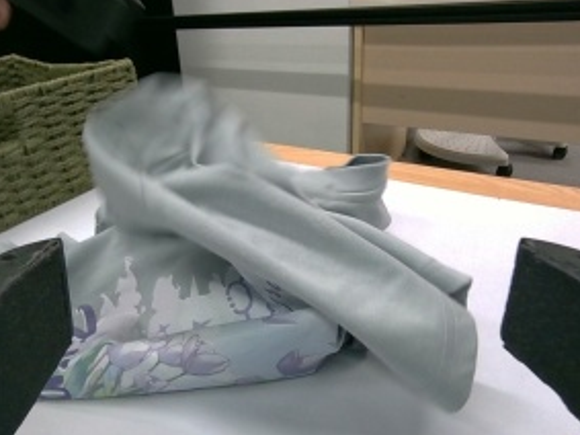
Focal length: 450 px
- Estimate how far from the lens the spot at (408, 343) is.
- 190 millimeters
- what depth is the spot at (259, 251) at
- 204 millimeters
- Could you check which is nearer to the camera, the spot at (91, 210) or the spot at (201, 109)?
- The spot at (201, 109)
- What's the straight distance from the spot at (259, 251) over to the spot at (408, 343)?
- 75 millimeters
